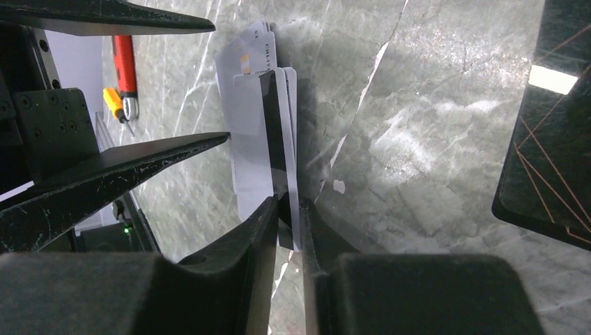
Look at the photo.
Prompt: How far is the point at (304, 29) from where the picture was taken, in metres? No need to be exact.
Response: 0.14

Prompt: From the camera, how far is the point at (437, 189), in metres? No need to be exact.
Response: 0.10

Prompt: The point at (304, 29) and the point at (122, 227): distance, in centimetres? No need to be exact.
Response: 39

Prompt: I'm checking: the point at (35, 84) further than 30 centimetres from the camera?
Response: no

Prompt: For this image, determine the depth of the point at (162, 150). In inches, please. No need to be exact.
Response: 6

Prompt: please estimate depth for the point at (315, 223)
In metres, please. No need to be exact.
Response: 0.11

